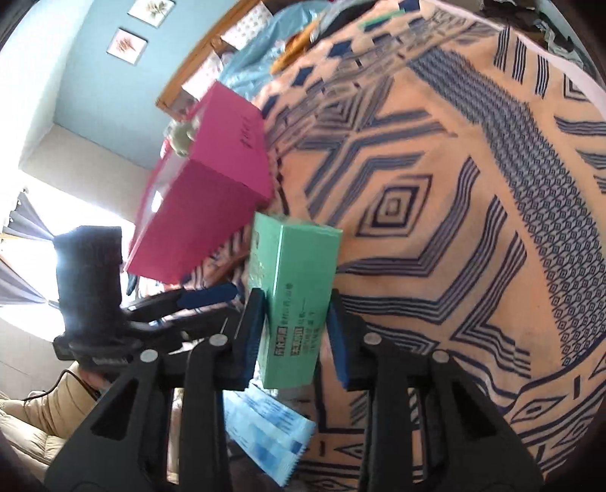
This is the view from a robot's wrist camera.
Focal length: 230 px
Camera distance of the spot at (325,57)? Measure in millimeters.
208
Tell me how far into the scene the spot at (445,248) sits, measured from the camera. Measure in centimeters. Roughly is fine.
10
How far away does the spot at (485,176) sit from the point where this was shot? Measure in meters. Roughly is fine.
0.09
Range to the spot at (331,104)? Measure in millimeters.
184
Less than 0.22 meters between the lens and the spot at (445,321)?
Yes.
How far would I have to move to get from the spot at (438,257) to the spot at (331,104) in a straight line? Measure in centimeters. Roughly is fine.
16
